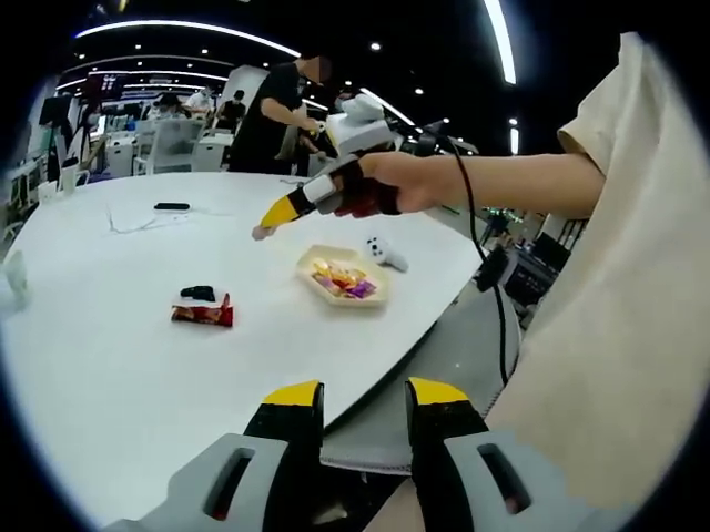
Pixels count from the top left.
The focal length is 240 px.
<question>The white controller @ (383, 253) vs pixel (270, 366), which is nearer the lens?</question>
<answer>pixel (270, 366)</answer>
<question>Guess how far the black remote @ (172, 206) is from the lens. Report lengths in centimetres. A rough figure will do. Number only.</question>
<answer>49</answer>
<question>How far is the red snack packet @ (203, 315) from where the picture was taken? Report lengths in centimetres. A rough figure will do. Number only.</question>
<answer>27</answer>
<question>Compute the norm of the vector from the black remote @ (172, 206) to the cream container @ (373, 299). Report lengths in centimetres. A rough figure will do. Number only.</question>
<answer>61</answer>
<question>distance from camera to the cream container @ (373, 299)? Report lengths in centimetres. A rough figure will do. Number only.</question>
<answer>44</answer>
